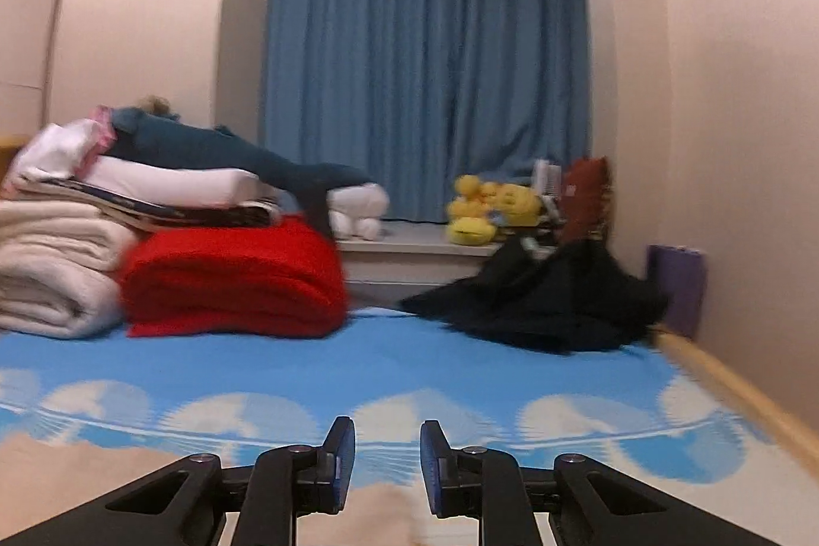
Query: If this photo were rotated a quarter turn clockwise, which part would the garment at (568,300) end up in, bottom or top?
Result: bottom
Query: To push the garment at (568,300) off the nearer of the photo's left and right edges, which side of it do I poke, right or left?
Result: left
